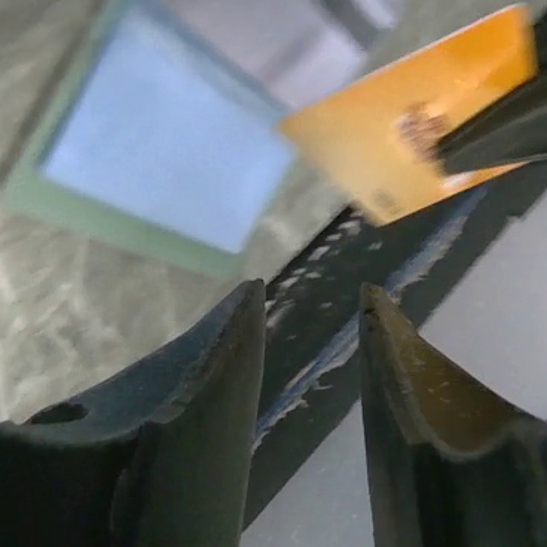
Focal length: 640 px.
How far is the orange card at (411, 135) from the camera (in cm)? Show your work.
Real size ≈ 5.2 cm
Edges: (329, 176), (526, 79)
Size in the image = sqrt((526 - 329)^2 + (176 - 79)^2) = 220 px
Depth = focal length * real size / size in the image = 640 * 5.2 / 220 = 15.1 cm
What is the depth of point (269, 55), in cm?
23.0
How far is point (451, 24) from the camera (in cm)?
32.0
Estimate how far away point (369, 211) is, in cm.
18.0
